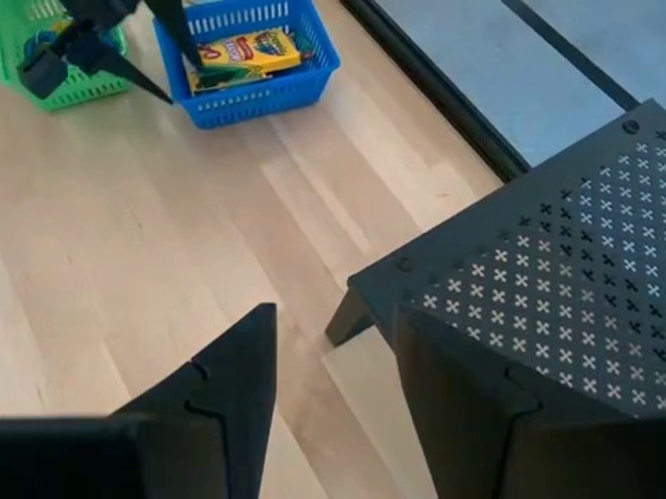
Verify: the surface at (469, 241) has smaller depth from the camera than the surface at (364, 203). Yes
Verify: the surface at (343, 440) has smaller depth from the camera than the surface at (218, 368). No
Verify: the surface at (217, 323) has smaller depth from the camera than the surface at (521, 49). Yes
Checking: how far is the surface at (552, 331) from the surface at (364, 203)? 8.9 inches
